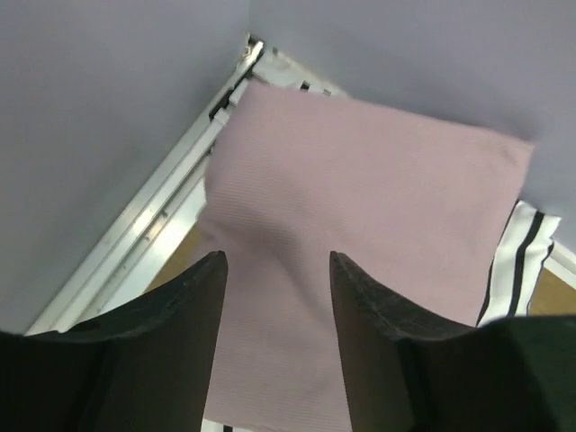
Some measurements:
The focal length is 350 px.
**Question:** Tell me how far into the scene the metal rail at 153,225 sits, measured from the camera. Answer in m. Reply in plain English.
**Answer:** The camera is 0.242 meters from the metal rail at 153,225.

**Question:** Tell me how far into the scene the point at 491,186 sits, measured from the camera. Answer in m. Reply in plain English.
**Answer:** The camera is 0.218 meters from the point at 491,186.

**Question:** Tell me how far into the scene the point at 256,376 sits, measured from the camera. Answer in m. Reply in plain English.
**Answer:** The camera is 0.202 meters from the point at 256,376.

**Question:** Tell me how far into the scene the point at 258,179 sits, measured from the camera. Answer in m. Reply in plain English.
**Answer:** The camera is 0.179 meters from the point at 258,179.

**Question:** Tell me how far into the scene the point at 454,35 sits, measured from the camera. Answer in m. Reply in plain English.
**Answer:** The camera is 0.170 meters from the point at 454,35.

**Question:** Tell me how far into the scene the point at 302,273 sits, measured from the camera. Answer in m. Reply in plain English.
**Answer:** The camera is 0.212 meters from the point at 302,273.

**Question:** Camera-to-point at 326,341 range in m? Reply in plain English.
**Answer:** I'd say 0.211 meters.

